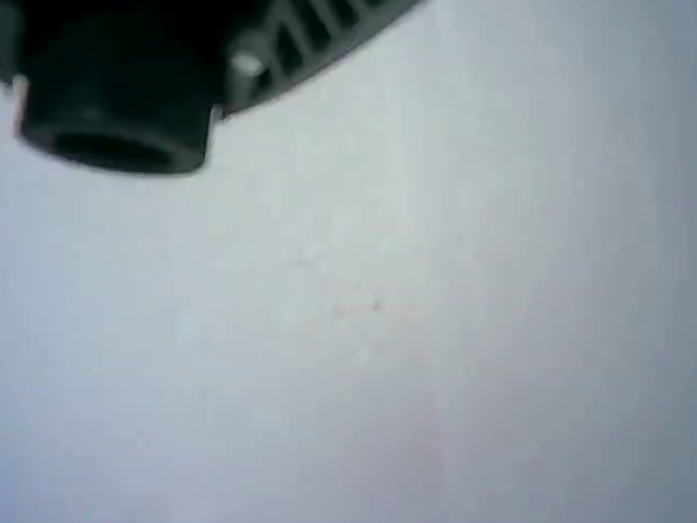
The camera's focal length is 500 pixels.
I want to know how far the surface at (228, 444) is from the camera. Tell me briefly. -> I'd estimate 28.8 centimetres.
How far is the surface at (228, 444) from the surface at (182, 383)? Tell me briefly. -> Roughly 4.3 centimetres in a straight line.
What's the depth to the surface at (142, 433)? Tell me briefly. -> 28.9 centimetres from the camera.
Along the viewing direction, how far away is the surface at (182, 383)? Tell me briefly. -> I'd say 28.8 centimetres.
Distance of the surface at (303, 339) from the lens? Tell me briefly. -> About 28.7 centimetres from the camera.
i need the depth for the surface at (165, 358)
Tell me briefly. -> Its depth is about 28.9 centimetres.
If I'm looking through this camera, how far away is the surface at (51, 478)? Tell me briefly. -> 28.9 centimetres from the camera.
